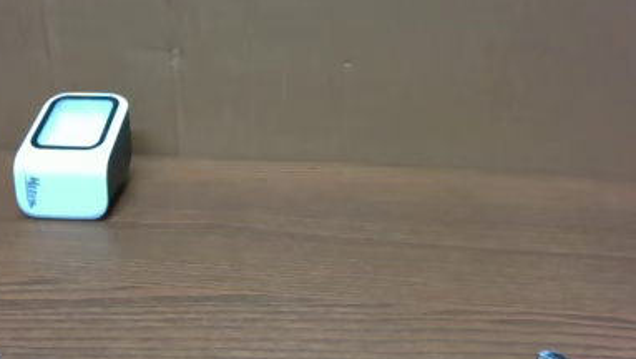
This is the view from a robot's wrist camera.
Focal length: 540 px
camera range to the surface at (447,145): 63.4 cm
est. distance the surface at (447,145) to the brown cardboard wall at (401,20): 15.1 cm
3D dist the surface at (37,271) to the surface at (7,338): 8.0 cm
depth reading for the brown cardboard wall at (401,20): 58.0 cm
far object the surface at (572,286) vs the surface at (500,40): the surface at (500,40)
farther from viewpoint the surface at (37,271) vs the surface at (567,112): the surface at (567,112)
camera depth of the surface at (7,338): 34.6 cm
